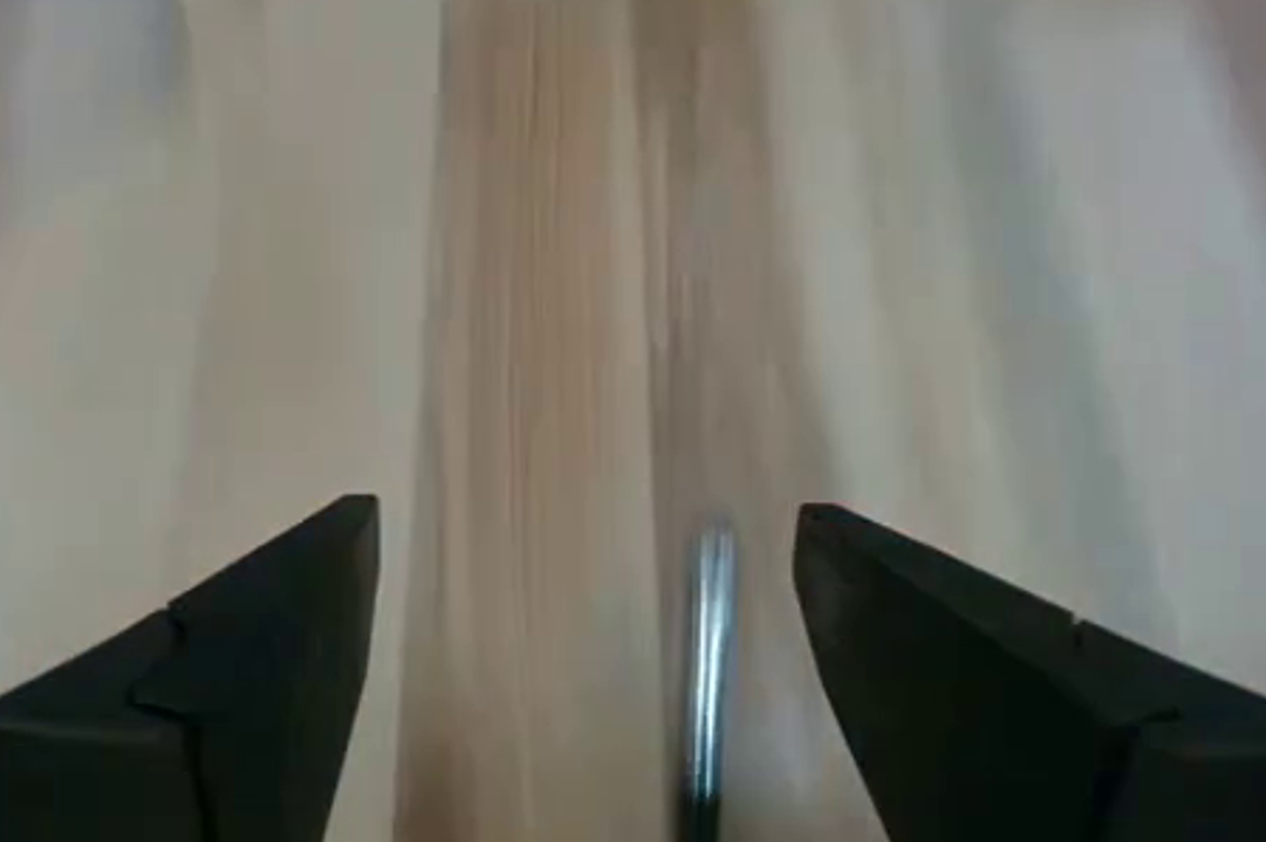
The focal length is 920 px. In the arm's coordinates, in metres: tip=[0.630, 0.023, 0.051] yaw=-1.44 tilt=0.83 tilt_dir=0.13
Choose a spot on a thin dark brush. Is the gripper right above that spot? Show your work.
Thin dark brush: pixel (705, 685)
Where the gripper would land: (570, 633)
Error right in the picture ≈ 0.023 m
Error up in the picture ≈ -0.009 m
Picture right, in the arm's axes = (cos(yaw), sin(yaw)) = (cos(-1.44), sin(-1.44)) = (0.130, -0.991)
Picture up, in the arm's axes = (-sin(yaw), cos(yaw)) = (0.991, 0.130)
Move = error right × picture right + error up × picture up = 0.023 × (0.130, -0.991) + (-0.009) × (0.991, 0.130) = (-0.006, -0.024) m
Target = tip + move = (0.630, 0.023) + (-0.006, -0.024) = (0.624, -0.001) m
Length of the move = √((-0.006)² + (-0.024)²) = 0.025 m
Lined up (within 0.02 m)? 0.025 ≥ 0.02, so no
